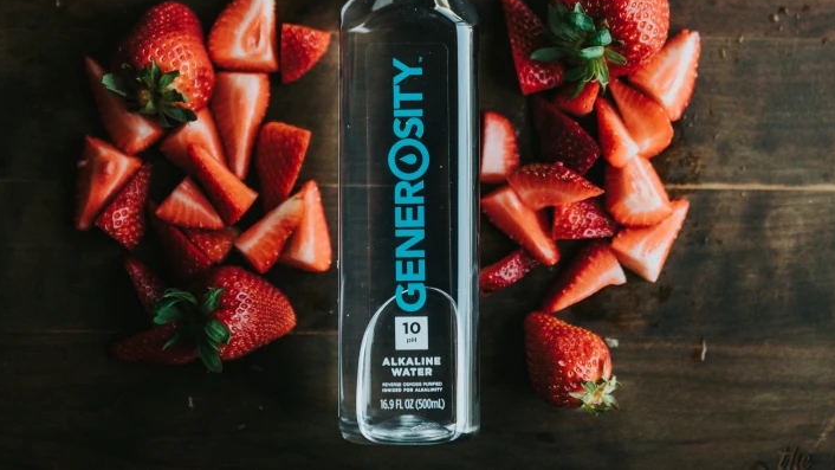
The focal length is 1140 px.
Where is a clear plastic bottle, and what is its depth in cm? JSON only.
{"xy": [409, 185], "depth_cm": 44.6}
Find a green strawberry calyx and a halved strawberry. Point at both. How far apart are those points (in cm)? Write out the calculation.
Green strawberry calyx: pixel (150, 94), depth ≈ 44.9 cm
Halved strawberry: pixel (239, 115), depth ≈ 46.7 cm
Difference in the image plane ≈ 3.3 cm
Depth difference = 46.7 - 44.9 = 1.8 cm
Total distance = sqrt(difference in the image plane^2 + depth difference^2) = sqrt(3.3^2 + 1.8^2) = 3.8 cm
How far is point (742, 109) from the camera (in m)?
0.476
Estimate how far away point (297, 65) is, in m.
0.469
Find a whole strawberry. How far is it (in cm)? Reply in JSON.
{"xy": [608, 17], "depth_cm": 44.9}
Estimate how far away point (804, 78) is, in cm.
47.6
